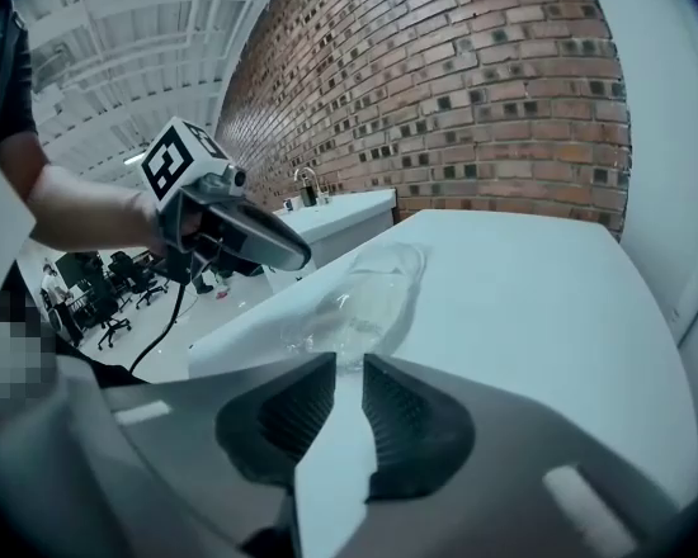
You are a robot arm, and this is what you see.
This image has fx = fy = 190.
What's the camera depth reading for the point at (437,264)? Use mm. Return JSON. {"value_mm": 328}
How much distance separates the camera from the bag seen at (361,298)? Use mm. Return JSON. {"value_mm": 290}
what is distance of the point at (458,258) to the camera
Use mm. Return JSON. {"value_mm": 327}
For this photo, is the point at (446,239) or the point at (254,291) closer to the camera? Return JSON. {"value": "point at (446,239)"}
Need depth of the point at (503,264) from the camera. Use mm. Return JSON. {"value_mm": 273}
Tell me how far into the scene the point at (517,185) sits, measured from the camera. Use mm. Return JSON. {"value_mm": 426}
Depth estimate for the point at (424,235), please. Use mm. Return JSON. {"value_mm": 454}
